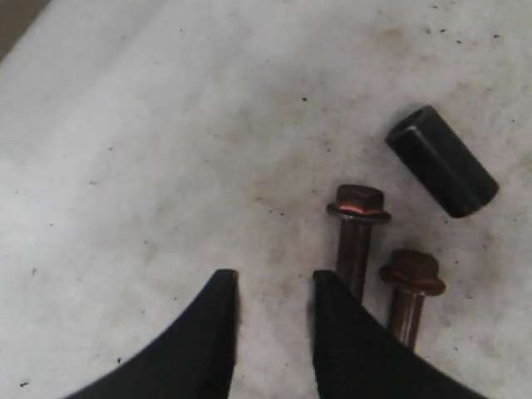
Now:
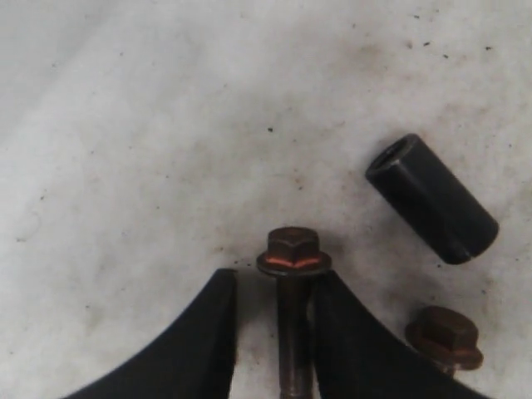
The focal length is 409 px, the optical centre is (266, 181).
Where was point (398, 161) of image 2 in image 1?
[415, 127]
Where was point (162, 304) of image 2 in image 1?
[207, 244]
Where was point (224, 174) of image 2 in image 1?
[263, 135]
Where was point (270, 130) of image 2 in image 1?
[304, 99]
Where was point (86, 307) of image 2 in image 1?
[144, 243]
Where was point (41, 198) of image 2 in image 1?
[110, 149]
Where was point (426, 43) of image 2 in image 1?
[442, 30]
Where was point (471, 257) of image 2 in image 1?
[474, 213]
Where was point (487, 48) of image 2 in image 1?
[495, 36]
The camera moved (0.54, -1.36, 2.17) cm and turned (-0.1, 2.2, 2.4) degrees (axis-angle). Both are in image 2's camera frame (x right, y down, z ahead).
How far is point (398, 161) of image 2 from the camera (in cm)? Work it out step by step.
Match in image 1: (415, 127)
Lens distortion: small
Corrected for the turn = (415, 127) rotated by (0.1, -2.2, -2.4) degrees = (395, 121)
Parallax in y = 121 - 161 = -40 px
Pixels from centre = 121 - 181 = -60 px
Depth = (focal length × move down - pixels from centre × move ahead) / parallax = (409 × (-1.36) - (-60) × 2.17) / (-40) = (-556.24 - (-130.2)) / (-40) = -426.04 / (-40) = 10.7 cm
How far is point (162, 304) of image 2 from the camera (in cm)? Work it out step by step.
Match in image 1: (207, 244)
Lens distortion: small
Corrected for the turn = (207, 244) rotated by (0.1, -2.2, -2.4) degrees = (194, 246)
Parallax in y = 246 - 304 = -58 px
Pixels from centre = 246 - 181 = 65 px
Depth = (focal length × move down - pixels from centre × move ahead) / parallax = (409 × (-1.36) - 65 × 2.17) / (-58) = (-556.24 - 141.05) / (-58) = -697.29 / (-58) = 12.0 cm
